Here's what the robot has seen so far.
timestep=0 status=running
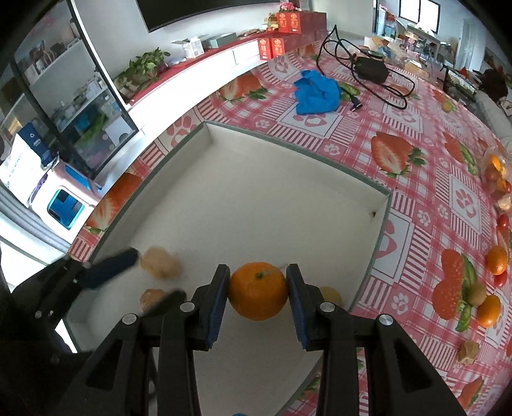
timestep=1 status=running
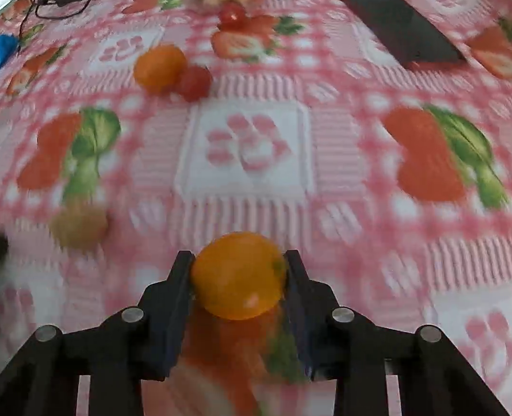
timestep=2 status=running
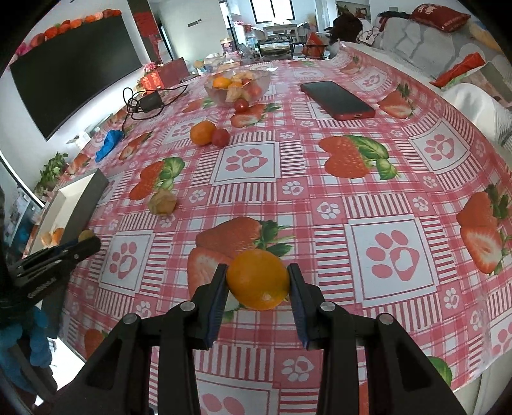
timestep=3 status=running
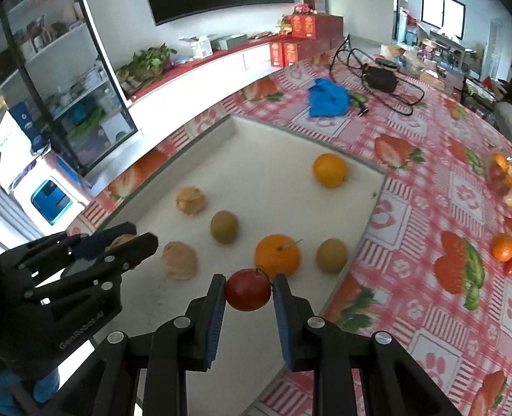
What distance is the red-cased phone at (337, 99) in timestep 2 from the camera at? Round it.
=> 26 cm.
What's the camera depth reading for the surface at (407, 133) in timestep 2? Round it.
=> 20 cm.
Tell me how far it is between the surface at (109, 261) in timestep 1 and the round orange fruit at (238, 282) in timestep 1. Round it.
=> 8 cm.
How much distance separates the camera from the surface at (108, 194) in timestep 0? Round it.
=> 17 cm.
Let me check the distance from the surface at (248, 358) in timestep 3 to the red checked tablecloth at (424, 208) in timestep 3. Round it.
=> 24 cm.
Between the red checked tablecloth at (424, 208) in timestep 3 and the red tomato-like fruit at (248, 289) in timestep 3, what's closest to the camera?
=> The red tomato-like fruit.
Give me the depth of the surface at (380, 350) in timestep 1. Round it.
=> 7 cm.
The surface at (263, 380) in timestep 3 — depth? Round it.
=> 13 cm.
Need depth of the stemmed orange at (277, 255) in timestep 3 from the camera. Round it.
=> 16 cm.
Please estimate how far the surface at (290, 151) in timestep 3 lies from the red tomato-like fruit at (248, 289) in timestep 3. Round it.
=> 19 cm.
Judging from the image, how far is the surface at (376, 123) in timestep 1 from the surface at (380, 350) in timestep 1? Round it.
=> 14 cm.
